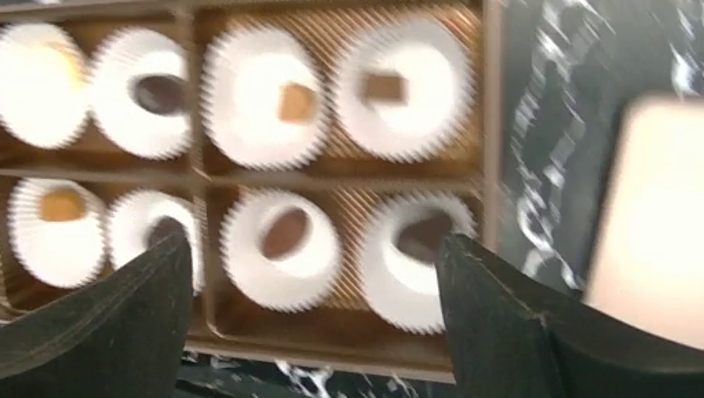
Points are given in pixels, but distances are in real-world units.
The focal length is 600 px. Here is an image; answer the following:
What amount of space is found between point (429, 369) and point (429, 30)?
174 millimetres

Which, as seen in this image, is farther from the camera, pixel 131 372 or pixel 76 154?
pixel 76 154

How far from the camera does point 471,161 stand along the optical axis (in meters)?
0.30

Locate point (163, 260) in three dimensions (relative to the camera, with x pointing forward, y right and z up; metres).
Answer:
(0.123, -0.039, -0.013)

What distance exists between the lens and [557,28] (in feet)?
1.02

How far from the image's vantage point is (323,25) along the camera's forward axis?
318 millimetres

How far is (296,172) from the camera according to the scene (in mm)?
333

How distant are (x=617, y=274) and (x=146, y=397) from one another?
11.30 inches

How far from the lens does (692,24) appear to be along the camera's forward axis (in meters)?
0.30

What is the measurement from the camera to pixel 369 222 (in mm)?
336

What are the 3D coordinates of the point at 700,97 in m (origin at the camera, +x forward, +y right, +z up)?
(0.303, 0.174, 0.051)

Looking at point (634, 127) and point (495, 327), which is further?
point (634, 127)

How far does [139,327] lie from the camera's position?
0.344 ft

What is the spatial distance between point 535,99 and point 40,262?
12.98 inches

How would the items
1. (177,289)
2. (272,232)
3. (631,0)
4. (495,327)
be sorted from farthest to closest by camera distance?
(272,232)
(631,0)
(177,289)
(495,327)

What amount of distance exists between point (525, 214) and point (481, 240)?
1.87 inches

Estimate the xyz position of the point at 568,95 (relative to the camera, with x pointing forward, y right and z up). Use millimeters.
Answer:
(318, 114, 55)

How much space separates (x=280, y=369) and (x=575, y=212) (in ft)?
0.70

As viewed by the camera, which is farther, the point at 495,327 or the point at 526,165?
the point at 526,165

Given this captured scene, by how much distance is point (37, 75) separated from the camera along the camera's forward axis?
1.180 ft

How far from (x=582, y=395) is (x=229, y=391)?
1.279ft

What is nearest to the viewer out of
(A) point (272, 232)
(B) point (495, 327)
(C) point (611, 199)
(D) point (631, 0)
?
(B) point (495, 327)

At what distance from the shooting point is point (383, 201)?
1.092 ft
